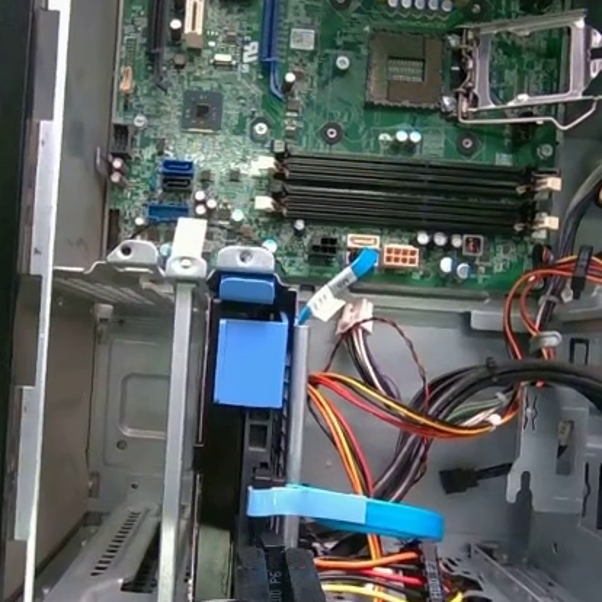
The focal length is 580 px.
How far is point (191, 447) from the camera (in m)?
0.180
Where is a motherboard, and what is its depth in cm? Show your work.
Location: (291, 121)
Opposite edges: (113, 132), (556, 144)
Size in the image = sqrt((556 - 113)**2 + (144 - 132)**2) = 443 px
Real size ~ 24.2 cm
Distance = focal length * real size / size in the image = 580 * 24.2 / 443 = 31.7 cm
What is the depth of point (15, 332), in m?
0.161
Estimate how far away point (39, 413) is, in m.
0.165
